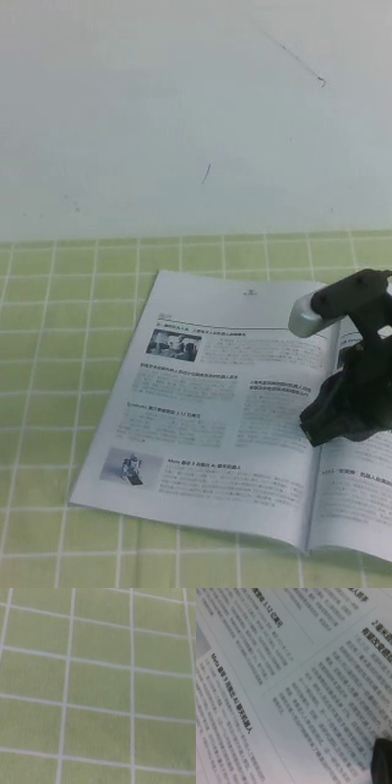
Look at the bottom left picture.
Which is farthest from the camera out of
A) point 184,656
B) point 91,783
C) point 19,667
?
point 184,656

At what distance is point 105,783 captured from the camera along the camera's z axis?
33.6 cm

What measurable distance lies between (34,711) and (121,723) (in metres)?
0.065

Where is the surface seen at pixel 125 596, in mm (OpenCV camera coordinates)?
(24, -81, 449)

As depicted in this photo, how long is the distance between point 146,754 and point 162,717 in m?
0.037

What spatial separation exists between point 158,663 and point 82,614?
0.253 feet

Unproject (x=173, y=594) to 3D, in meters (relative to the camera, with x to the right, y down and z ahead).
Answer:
(0.070, -0.085, 0.464)

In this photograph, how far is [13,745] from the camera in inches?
13.29

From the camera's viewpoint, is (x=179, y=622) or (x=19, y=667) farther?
(x=179, y=622)

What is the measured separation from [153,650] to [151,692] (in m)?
0.045

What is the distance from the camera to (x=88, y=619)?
422mm

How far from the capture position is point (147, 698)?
1.269ft

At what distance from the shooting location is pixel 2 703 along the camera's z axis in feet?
1.165

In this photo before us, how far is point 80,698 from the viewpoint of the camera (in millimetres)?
373

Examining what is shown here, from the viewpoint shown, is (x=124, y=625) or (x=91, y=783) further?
(x=124, y=625)

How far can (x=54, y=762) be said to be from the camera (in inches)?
13.27

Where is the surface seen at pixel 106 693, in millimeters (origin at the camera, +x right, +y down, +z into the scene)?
(6, 6, 380)

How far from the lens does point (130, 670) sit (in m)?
0.399

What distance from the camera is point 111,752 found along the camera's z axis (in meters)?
0.351

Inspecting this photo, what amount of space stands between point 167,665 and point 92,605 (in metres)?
0.084

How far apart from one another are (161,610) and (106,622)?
5.7 cm

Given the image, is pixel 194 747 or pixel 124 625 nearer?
pixel 194 747

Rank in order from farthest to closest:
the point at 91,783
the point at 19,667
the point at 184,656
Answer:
the point at 184,656, the point at 19,667, the point at 91,783
